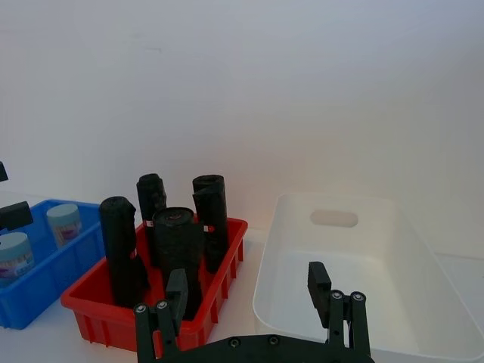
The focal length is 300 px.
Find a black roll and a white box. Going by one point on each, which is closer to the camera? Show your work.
Black roll: at (128, 276), depth ≈ 39.5 cm
White box: at (372, 252), depth ≈ 50.3 cm
Compare the depths: 39.5 < 50.3
Closer to the camera: black roll
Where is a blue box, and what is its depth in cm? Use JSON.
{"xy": [29, 295], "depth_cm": 39.2}
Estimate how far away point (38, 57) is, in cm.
61.6
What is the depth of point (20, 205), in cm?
23.6
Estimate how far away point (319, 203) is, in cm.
50.8
